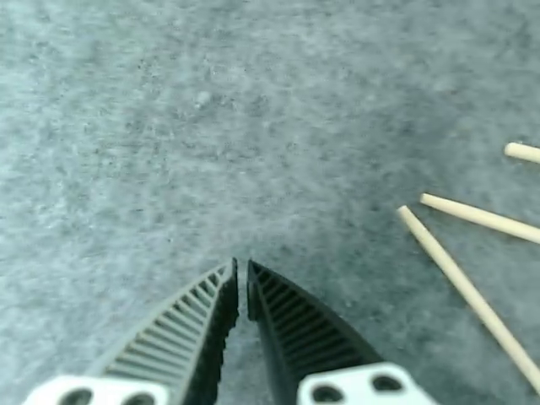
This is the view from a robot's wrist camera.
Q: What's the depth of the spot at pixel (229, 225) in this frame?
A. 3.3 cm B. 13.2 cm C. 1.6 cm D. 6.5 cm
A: B
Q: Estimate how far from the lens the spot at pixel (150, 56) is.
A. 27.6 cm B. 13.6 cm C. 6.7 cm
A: B
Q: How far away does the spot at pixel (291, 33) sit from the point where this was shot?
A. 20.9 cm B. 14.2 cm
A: B
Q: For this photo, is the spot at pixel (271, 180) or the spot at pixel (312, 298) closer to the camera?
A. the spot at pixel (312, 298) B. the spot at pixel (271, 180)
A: A
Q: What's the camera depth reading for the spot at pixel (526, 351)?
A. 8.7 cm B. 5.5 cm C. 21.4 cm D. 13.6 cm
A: D
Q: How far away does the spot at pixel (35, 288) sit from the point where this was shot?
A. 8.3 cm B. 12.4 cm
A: B
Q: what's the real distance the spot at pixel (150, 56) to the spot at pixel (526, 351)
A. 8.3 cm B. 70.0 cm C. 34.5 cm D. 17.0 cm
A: D
